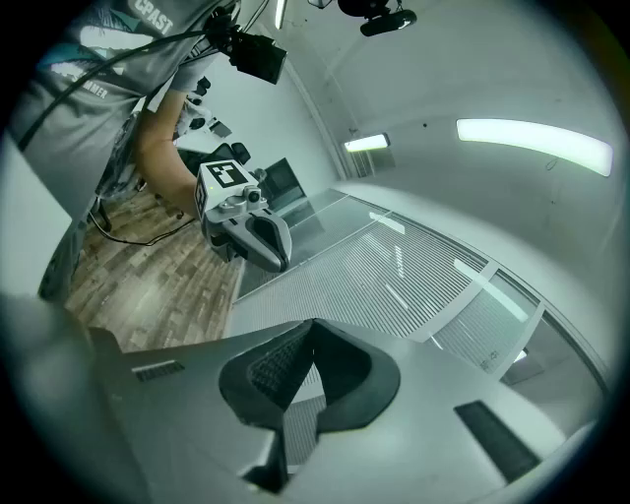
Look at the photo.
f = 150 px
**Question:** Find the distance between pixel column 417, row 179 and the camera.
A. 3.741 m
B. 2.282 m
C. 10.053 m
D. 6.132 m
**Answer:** B

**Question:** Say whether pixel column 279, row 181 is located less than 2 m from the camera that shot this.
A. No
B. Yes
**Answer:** A

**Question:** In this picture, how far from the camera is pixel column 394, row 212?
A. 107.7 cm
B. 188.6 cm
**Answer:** B

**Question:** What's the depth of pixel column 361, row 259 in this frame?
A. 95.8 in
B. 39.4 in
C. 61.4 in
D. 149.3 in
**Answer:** C

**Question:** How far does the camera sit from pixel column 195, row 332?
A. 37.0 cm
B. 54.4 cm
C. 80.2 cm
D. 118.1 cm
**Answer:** D

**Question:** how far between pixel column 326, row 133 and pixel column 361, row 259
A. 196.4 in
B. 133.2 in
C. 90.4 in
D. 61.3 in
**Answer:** B

